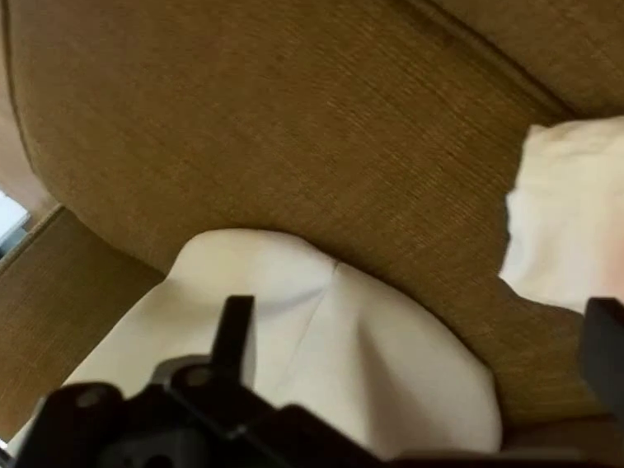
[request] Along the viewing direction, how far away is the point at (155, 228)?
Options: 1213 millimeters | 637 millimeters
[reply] 637 millimeters
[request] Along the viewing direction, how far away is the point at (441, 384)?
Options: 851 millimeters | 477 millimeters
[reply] 477 millimeters
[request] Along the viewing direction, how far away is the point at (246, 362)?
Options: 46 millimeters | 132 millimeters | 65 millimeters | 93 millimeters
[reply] 132 millimeters
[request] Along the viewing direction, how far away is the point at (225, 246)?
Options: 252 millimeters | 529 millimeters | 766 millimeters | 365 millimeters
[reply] 529 millimeters
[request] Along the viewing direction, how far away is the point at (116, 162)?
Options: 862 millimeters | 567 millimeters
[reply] 567 millimeters
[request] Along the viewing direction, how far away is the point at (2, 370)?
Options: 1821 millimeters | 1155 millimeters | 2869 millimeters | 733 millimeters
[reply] 733 millimeters
